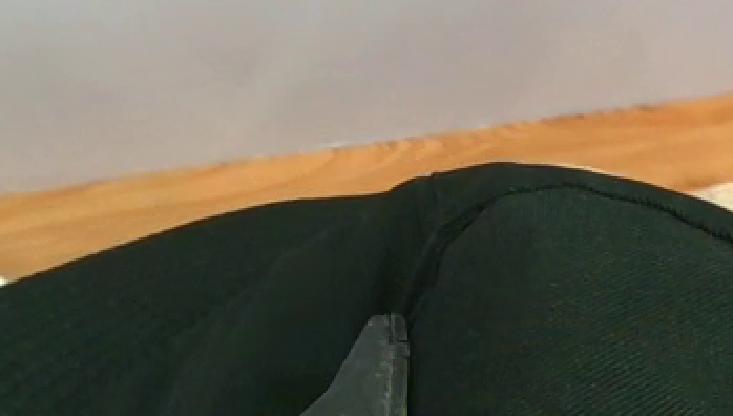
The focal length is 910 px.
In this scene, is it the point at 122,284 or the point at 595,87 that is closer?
the point at 122,284

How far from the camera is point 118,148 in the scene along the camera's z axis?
619 mm

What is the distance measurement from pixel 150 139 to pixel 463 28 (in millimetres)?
228

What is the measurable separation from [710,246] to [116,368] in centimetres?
9.7

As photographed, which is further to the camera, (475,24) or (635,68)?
(635,68)

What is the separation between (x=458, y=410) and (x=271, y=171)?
58.4cm

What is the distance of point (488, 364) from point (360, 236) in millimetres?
41

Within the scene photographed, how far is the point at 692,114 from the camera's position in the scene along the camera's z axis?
81.5 centimetres

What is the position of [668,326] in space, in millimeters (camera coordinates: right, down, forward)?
(42, 16, 122)

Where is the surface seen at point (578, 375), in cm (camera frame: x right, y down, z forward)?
(2.7, 2.1, 11.3)

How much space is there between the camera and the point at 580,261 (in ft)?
0.417

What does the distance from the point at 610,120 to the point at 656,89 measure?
51 mm

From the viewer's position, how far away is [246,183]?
0.669 metres

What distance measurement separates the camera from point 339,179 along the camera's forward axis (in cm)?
68.9

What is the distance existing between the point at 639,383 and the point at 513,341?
0.017m

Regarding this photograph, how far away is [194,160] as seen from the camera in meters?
0.658

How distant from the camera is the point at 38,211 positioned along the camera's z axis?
0.619 meters

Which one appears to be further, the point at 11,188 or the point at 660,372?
the point at 11,188

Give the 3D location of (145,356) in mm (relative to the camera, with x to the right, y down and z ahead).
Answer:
(-36, 24, 151)

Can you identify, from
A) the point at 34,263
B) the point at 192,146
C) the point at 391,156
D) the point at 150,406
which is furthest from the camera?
the point at 391,156

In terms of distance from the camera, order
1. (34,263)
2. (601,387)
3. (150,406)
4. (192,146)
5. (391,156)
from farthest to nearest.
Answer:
(391,156), (192,146), (34,263), (150,406), (601,387)

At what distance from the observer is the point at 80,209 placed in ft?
2.058

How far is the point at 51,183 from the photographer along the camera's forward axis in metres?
0.627
